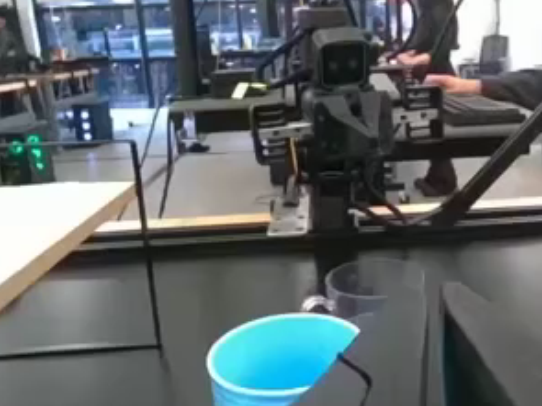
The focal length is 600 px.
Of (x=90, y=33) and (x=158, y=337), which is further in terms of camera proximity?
(x=90, y=33)

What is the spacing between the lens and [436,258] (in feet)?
2.211

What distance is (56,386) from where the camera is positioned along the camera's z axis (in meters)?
0.501

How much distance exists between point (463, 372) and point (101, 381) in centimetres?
46.4

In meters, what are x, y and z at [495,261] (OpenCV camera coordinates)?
(0.254, 0.067, 0.643)

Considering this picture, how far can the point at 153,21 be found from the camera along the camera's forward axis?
471.5 cm

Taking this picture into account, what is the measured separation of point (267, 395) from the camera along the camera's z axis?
0.287 metres

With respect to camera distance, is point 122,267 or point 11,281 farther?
point 122,267

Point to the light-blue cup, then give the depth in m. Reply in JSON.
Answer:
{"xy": [280, 368], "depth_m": 0.359}

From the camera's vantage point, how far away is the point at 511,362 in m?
0.069

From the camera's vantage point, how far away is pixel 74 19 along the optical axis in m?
4.841

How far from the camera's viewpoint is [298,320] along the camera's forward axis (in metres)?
0.358

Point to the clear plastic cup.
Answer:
(370, 294)

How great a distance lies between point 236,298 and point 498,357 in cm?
56.5

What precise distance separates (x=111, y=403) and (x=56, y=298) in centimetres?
24.0

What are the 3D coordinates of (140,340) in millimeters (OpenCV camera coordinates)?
(-113, 123, 558)

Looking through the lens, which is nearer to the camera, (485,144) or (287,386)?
(287,386)

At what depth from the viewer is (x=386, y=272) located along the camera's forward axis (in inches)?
17.95

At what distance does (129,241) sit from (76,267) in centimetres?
7.6
